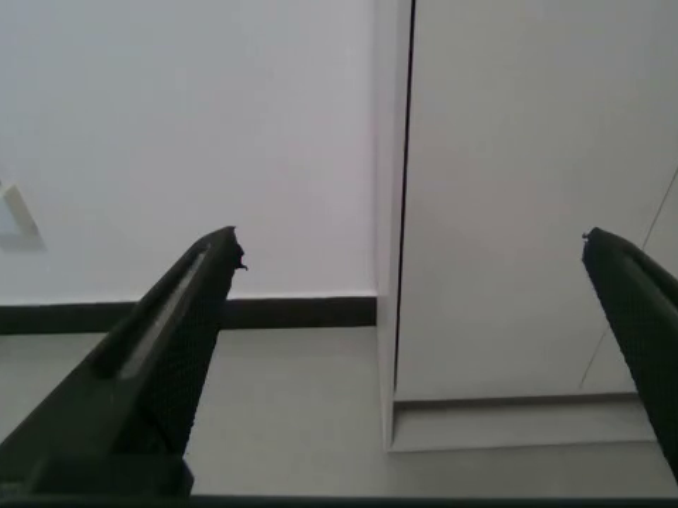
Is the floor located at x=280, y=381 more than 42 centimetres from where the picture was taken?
Yes

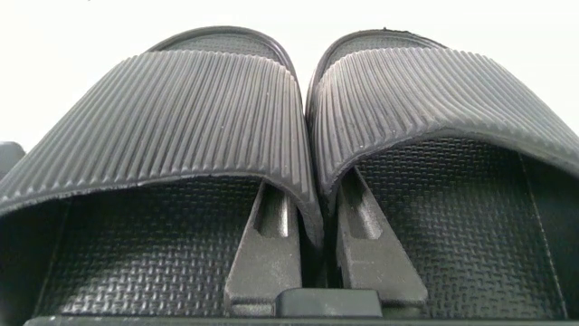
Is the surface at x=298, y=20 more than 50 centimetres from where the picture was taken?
No

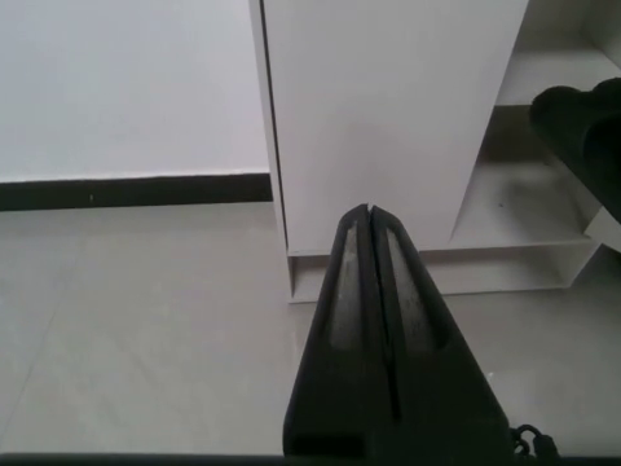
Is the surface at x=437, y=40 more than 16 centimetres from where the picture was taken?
Yes

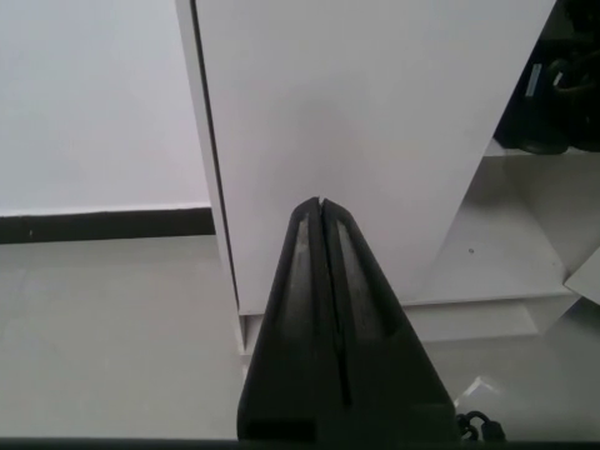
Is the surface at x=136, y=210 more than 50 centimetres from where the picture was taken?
Yes

